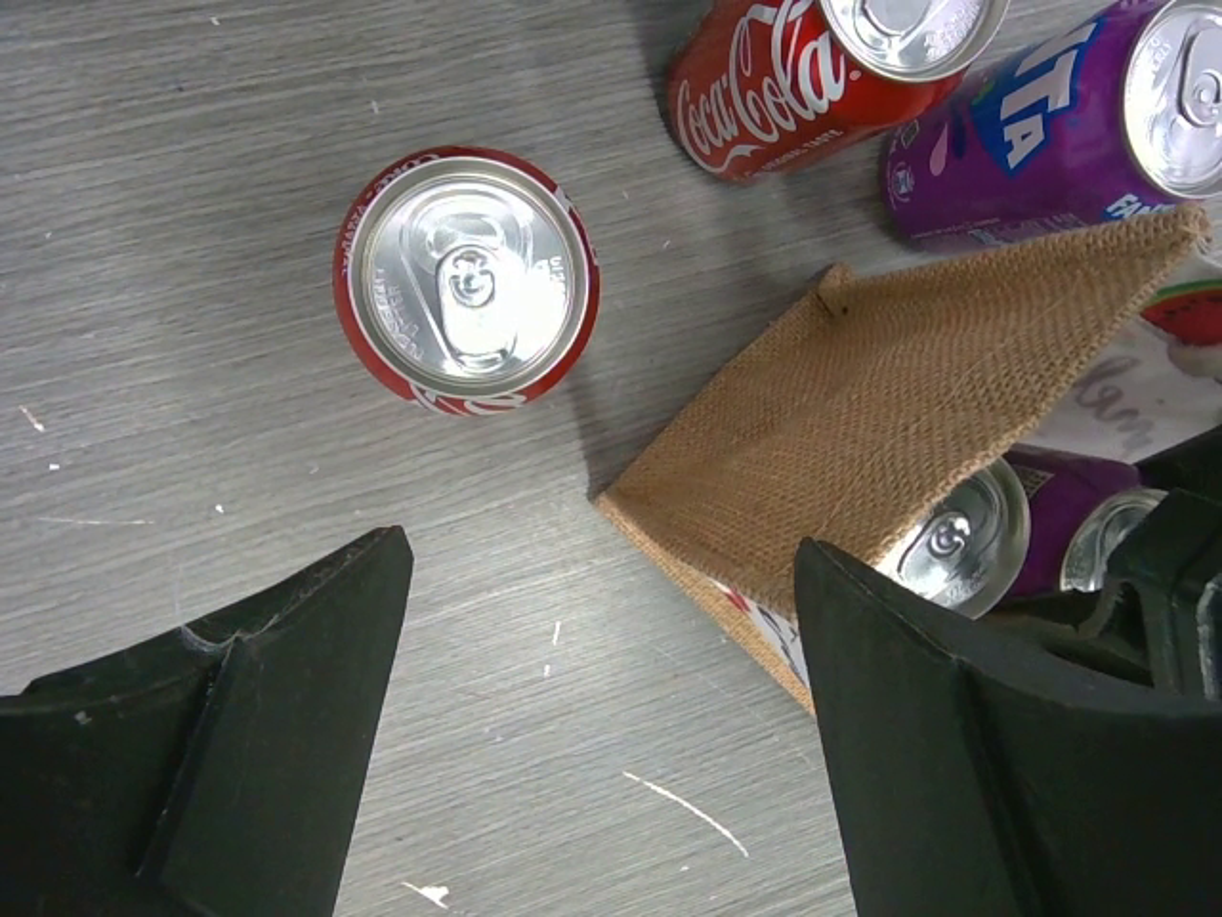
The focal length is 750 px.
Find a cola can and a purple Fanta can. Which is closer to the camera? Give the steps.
Cola can: at (464, 276), depth ~ 16.9 cm
Purple Fanta can: at (1089, 128), depth ~ 20.4 cm
Comparison: 16.9 < 20.4
Closer to the camera: cola can
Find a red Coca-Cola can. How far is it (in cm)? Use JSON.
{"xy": [783, 85], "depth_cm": 19.7}
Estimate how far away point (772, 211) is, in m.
0.30
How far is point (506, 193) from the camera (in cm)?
16.9
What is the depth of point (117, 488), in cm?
26.7
